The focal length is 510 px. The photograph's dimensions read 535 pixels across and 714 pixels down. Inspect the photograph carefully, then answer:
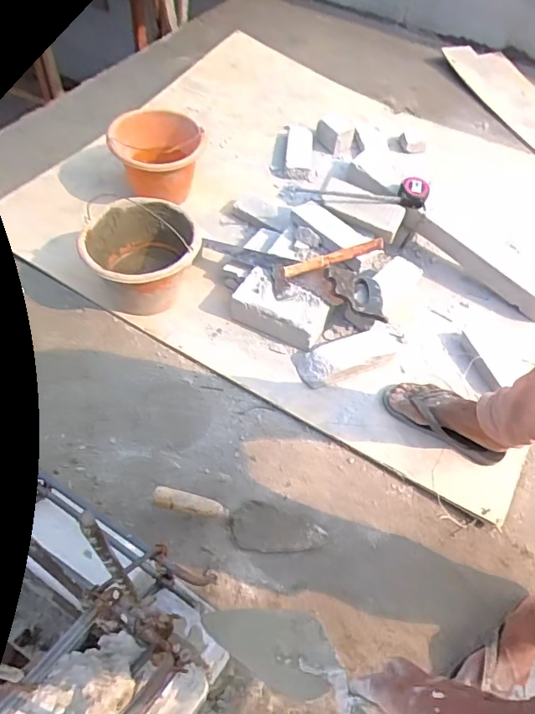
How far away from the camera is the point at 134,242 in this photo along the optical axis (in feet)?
4.198

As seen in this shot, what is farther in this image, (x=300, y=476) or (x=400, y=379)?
(x=400, y=379)

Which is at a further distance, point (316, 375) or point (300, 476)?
point (316, 375)

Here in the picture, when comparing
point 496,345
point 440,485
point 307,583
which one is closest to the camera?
point 307,583

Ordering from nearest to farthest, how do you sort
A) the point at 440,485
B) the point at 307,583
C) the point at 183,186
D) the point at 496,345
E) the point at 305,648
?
the point at 305,648 < the point at 307,583 < the point at 440,485 < the point at 496,345 < the point at 183,186

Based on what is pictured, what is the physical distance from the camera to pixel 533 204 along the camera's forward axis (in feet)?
5.295

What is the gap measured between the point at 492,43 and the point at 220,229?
6.034ft

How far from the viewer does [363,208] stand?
131.2 centimetres

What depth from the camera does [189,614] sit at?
509mm

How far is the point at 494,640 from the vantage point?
32.46 inches

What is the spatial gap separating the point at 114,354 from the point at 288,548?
57.4 cm

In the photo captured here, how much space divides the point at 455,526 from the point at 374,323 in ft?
1.514

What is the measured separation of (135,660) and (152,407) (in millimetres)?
654

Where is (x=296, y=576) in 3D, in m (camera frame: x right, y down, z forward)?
(0.050, 0.379, 0.885)

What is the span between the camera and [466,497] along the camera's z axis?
96.4cm

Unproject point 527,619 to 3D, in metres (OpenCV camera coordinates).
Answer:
(0.405, 0.409, 0.798)

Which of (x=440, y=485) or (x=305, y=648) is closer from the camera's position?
(x=305, y=648)

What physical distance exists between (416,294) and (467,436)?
416mm

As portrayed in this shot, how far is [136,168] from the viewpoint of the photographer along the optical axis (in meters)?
1.354

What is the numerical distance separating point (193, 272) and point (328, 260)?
351mm

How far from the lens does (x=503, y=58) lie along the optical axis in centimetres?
220.2

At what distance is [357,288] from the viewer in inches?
46.74

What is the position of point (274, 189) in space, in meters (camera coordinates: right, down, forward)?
(0.023, -0.531, 1.624)
